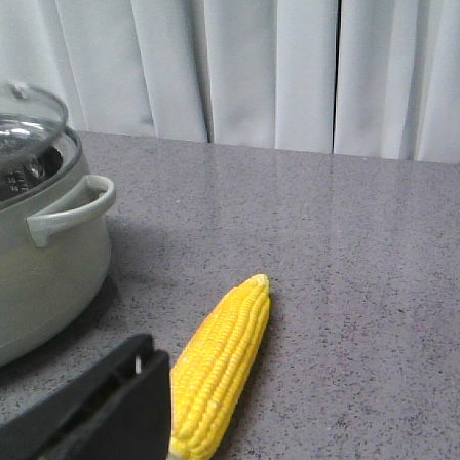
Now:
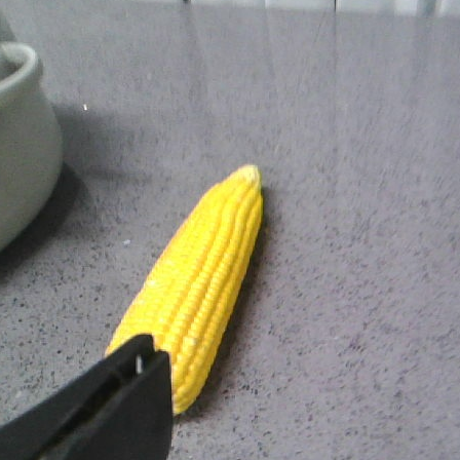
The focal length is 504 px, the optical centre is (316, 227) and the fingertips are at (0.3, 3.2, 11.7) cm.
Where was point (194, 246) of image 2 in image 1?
[217, 332]
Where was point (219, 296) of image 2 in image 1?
[235, 373]
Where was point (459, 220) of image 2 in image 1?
[429, 325]
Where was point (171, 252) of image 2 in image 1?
[200, 336]
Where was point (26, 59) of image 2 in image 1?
[107, 187]
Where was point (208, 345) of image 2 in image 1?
[226, 410]
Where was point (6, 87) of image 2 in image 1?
[91, 207]
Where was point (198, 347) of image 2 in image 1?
[218, 411]
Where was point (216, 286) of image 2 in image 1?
[233, 365]
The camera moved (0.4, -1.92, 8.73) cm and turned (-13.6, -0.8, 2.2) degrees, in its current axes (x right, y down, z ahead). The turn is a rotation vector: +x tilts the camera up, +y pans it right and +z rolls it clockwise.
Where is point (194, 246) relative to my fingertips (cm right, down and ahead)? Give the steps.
In image 1: (217, 332)
Lens distortion: small
Corrected for the turn = (217, 332) rotated by (13.6, 0.8, -2.2) degrees = (228, 214)
Shift in x = 228 - 194 = 34 px
Pixels from centre = 228 - 316 = -88 px
Depth = (focal length * move right - pixels from centre * move ahead) / shift = (504 * 0.4 - (-88) * 8.73) / 34 = (201.6 - (-768.24)) / 34 = 969.84 / 34 = 28.5 cm
Right of the camera = (x - centre x) * depth / focal length = (194 - 316) * 28.5 / 504 = -6.9 cm
Down from the camera = (y - centre y) * depth / focal length = (246 - 227) * 28.5 / 504 = 1.1 cm
Offset = (right, down, depth) - fingertips = (-6.9, 1.1, 28.5) - (0.3, 3.2, 11.7) = (-7.2, -2.1, 16.8) cm
Is that point where the fingertips would close? no
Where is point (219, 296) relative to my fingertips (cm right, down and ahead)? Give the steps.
In image 1: (235, 373)
Lens distortion: small
Corrected for the turn = (235, 373) rotated by (13.6, 0.8, -2.2) degrees = (248, 252)
Shift in y = 252 - 296 = -44 px
Pixels from centre = 252 - 227 = 25 px
Depth = (focal length * move down - pixels from centre * move ahead) / shift = (504 * (-1.92) - 25 * 8.73) / (-44) = (-967.68 - 218.25) / (-44) = -1185.93 / (-44) = 27.0 cm
Right of the camera = (x - centre x) * depth / focal length = (219 - 316) * 27.0 / 504 = -5.2 cm
Down from the camera = (y - centre y) * depth / focal length = (296 - 227) * 27.0 / 504 = 3.7 cm
Offset = (right, down, depth) - fingertips = (-5.2, 3.7, 27.0) - (0.3, 3.2, 11.7) = (-5.5, 0.5, 15.3) cm
Is that point where the fingertips would close? no
